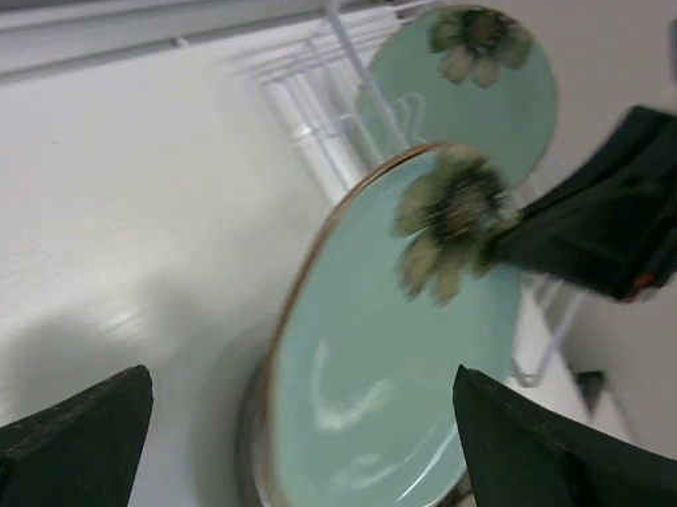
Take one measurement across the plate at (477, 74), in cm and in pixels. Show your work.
True size ≈ 18.5 cm
Edge pixels: (383, 44), (555, 121)
Apparent size = √((555 - 383)² + (121 - 44)²) = 188 px
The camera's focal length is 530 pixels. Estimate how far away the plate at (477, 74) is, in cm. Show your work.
Depth = focal length × true size / apparent size = 530 × 18.5 / 188 = 52.2 cm
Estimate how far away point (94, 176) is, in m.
0.373
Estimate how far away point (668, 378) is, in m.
0.828
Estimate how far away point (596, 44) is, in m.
0.657
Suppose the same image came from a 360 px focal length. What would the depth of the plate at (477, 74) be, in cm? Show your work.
Depth = focal length × true size / apparent size = 360 × 18.5 / 188 = 35.4 cm
